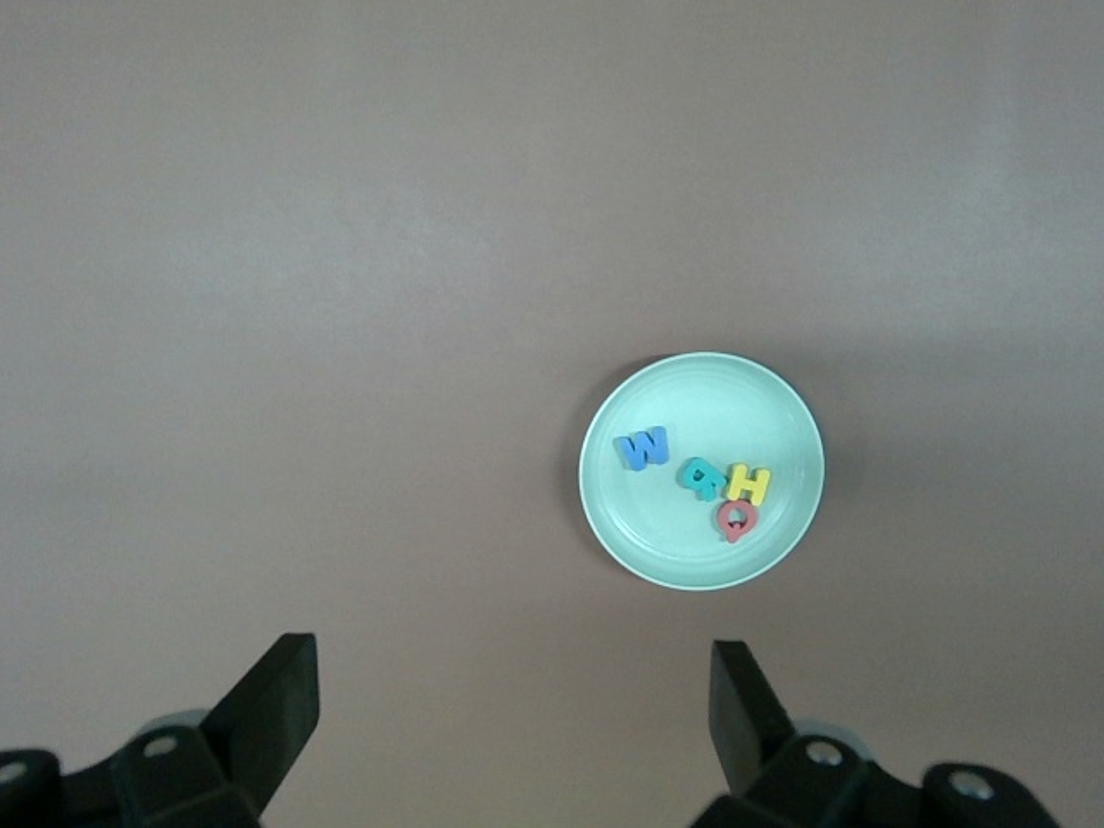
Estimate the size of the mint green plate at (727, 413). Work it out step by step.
Physical size: about 19.9 cm
Opposite edges: (580, 470), (823, 470)
Size in pixels = 823 - 580 = 243 px
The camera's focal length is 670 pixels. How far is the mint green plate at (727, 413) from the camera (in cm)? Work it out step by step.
Distance = focal length * physical size / size in pixels = 670 * 19.9 / 243 = 54.9 cm
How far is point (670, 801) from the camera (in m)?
0.625
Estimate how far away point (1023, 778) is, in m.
0.617
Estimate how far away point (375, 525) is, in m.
0.583
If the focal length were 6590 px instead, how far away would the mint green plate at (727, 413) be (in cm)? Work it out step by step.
Distance = focal length * physical size / size in pixels = 6590 * 19.9 / 243 = 539.7 cm
